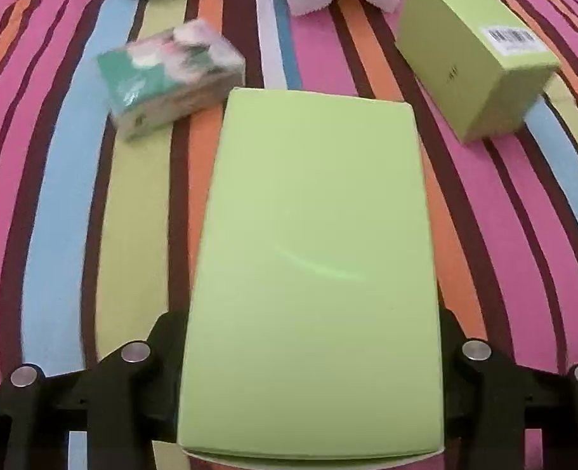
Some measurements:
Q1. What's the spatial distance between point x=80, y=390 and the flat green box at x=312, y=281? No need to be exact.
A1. The distance is about 53 mm.

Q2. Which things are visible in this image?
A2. A large pale green box-like object, a small green and pinkish box, a green box with a barcode, part of a whitish object, dark gripper parts and a striped surface are visible.

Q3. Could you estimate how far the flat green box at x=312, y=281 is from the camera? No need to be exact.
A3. The camera is 71 mm from the flat green box at x=312, y=281.

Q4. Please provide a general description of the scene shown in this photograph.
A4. A pale green, box-like object fills the centre of the view, with dark gripper parts on either side of it. Beneath it is a surface with stripes in pink, blue, orange, dark brown and yellowish green. Two smaller boxes and part of a whitish object appear towards the top.

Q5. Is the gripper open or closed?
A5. Open, around the green object

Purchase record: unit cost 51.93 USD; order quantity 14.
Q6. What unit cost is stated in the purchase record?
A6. 51.93 USD

